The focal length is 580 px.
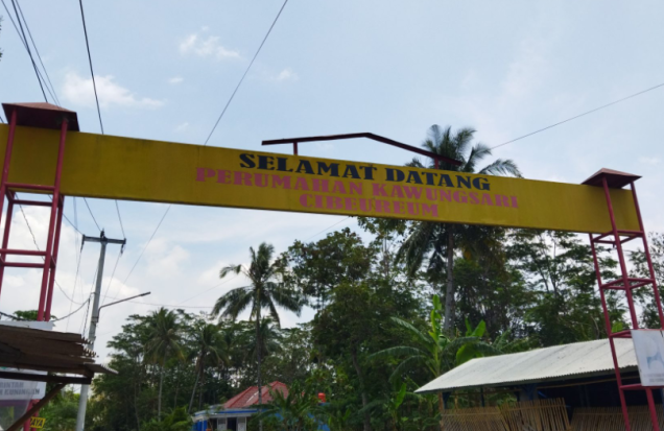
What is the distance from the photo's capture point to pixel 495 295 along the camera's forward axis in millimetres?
36675

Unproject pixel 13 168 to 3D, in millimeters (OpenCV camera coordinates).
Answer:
(-3766, -557, 6977)

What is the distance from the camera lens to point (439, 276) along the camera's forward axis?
96.0 ft

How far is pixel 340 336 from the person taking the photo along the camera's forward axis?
28139 mm

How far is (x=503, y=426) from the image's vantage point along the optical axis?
14.6 metres

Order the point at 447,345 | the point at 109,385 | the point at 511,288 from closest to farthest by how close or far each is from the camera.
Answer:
the point at 447,345 → the point at 511,288 → the point at 109,385

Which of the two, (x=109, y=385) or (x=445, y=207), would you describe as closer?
(x=445, y=207)

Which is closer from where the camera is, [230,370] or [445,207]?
[445,207]

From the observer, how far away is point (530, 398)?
14704mm

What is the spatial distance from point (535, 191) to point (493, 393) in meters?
11.5

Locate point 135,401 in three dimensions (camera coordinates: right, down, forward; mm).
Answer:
(-16913, 15994, 50775)

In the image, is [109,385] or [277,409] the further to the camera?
[109,385]

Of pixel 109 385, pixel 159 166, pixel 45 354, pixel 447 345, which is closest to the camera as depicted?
pixel 45 354

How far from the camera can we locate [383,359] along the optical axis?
26.5 m

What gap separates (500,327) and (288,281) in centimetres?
1451

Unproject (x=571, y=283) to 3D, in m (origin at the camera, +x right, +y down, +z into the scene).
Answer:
(13.74, 3.89, 32.78)

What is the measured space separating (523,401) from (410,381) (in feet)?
34.9

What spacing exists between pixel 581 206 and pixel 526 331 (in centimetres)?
2910

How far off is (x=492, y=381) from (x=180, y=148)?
33.2 feet

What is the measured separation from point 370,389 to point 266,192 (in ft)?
72.2

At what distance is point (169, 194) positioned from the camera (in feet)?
24.5

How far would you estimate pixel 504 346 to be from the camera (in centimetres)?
2255

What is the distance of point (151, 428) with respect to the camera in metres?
39.3
